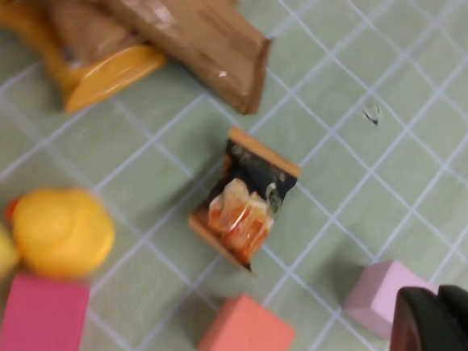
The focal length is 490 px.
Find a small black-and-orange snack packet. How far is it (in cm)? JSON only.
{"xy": [247, 204], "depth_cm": 29.9}
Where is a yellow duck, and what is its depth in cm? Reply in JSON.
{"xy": [62, 232], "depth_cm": 25.3}
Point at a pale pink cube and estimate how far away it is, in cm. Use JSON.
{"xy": [374, 294], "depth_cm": 29.9}
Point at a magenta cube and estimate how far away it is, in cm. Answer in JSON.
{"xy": [43, 319], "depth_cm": 24.0}
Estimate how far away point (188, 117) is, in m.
0.34
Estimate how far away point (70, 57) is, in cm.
29.1
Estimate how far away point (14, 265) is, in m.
0.26
